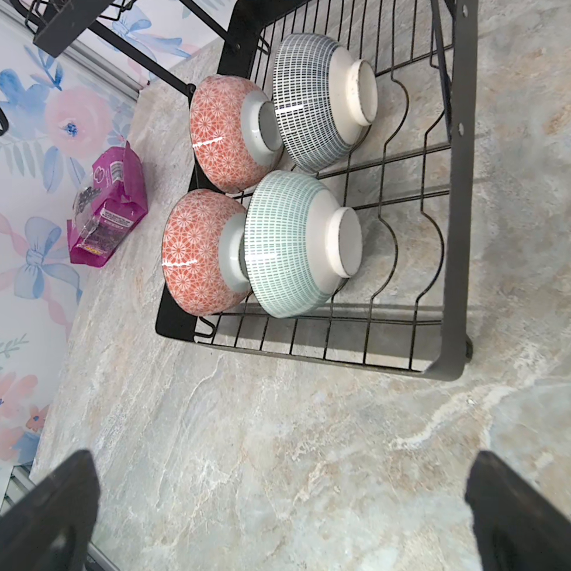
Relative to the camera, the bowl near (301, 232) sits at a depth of 28.1 centimeters.
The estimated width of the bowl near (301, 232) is 9.2 centimeters.
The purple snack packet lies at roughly 61.4 centimeters from the camera.
